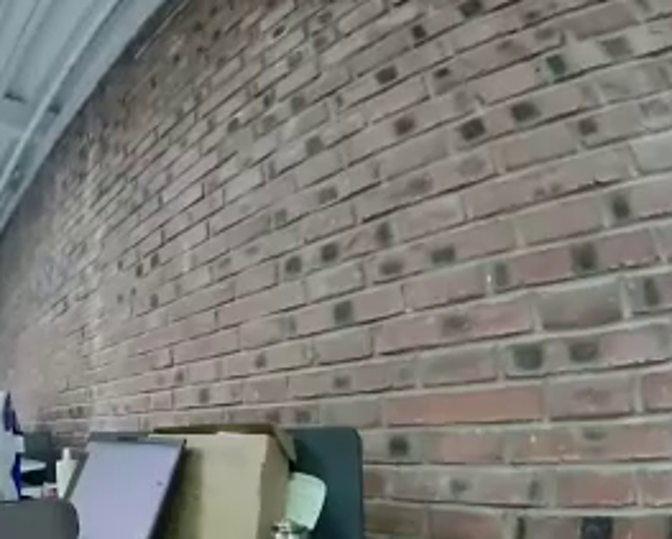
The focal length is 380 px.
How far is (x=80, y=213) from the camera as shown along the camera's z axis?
1.325 meters

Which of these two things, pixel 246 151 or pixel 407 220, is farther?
pixel 246 151

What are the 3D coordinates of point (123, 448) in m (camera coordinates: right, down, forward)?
(-0.362, 0.311, 0.559)

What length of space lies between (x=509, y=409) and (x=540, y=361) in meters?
0.075

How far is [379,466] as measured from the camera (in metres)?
0.582

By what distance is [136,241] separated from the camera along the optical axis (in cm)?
105.8

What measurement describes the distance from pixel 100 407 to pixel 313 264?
0.864m

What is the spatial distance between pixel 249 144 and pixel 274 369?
51.0cm

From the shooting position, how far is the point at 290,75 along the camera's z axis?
86.9cm

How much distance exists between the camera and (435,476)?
21.35 inches

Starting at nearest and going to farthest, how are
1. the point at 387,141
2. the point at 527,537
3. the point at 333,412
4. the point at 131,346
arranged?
1. the point at 527,537
2. the point at 333,412
3. the point at 387,141
4. the point at 131,346

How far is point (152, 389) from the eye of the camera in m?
0.895

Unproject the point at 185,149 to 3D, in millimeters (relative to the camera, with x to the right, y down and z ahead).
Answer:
(-382, -342, 1016)

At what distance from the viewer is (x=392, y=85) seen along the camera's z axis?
740mm

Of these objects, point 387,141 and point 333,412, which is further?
point 387,141

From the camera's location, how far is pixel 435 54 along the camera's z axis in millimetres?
706

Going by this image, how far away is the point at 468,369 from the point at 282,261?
389 mm

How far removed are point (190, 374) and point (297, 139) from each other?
568mm

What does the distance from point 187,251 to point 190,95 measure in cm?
47.0

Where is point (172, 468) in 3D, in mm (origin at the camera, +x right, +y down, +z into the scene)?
(-221, 283, 467)

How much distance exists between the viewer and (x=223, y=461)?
1.561 ft

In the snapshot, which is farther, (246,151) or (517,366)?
(246,151)

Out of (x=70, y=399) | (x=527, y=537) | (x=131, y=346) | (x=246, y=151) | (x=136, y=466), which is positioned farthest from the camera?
(x=70, y=399)
